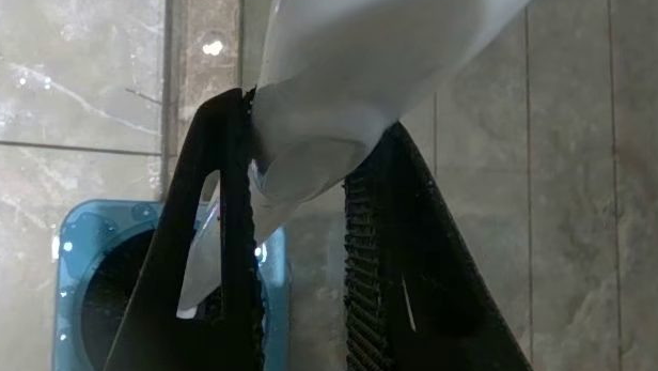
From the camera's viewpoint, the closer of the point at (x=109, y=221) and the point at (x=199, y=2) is the point at (x=109, y=221).
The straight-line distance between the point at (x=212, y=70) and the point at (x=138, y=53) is 2.7 inches.
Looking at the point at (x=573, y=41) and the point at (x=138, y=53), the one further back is the point at (x=573, y=41).
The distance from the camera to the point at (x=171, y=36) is 18.4 inches.
